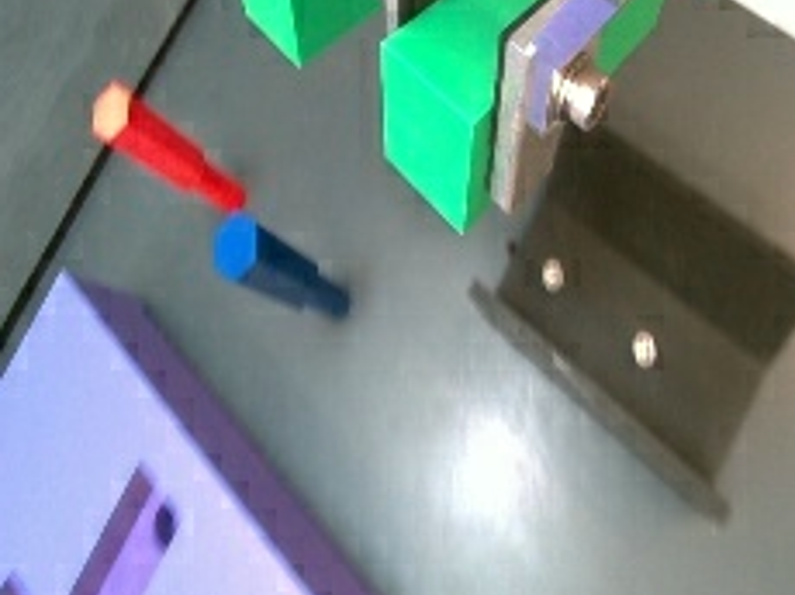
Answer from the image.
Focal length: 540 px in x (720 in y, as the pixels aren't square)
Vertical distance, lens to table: 0.28 m
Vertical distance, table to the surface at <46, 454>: 0.05 m
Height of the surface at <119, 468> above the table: 0.05 m
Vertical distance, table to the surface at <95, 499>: 0.05 m
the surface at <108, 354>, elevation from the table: 0.05 m
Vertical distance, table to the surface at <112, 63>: 0.02 m
